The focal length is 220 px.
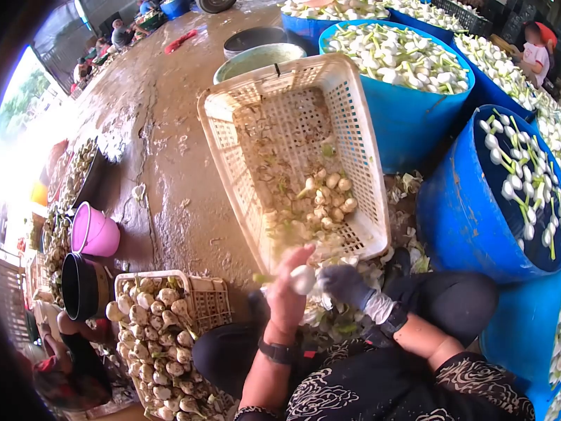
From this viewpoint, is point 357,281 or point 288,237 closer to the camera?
point 357,281

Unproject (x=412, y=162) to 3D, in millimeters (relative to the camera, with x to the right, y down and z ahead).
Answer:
(541, -206, 757)

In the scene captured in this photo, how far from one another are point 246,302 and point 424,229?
0.707 meters

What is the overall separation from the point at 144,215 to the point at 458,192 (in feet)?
4.052

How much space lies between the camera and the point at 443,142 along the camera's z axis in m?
0.623

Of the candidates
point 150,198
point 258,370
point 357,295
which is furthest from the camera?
point 150,198

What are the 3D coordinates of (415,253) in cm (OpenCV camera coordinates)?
(48.6, 16.0, 66.0)

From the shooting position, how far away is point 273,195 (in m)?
0.731

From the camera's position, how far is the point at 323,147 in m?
0.681

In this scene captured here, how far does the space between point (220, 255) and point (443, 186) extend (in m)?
0.815

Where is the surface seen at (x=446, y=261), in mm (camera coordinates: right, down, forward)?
(565, 178, 560)

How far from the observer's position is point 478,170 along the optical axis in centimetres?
32.0

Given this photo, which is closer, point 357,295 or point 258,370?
point 258,370

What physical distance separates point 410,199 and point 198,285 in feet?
2.688

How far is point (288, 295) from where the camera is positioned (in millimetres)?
322

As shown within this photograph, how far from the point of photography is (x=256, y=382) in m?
0.282

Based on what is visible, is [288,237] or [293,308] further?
[288,237]

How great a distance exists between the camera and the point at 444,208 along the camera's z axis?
1.602ft

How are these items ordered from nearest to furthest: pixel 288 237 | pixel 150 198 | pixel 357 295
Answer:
1. pixel 357 295
2. pixel 288 237
3. pixel 150 198

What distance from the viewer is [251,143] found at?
26.35 inches

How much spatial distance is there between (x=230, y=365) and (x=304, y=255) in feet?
0.808

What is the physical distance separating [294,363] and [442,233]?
565 millimetres

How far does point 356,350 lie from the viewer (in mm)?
361
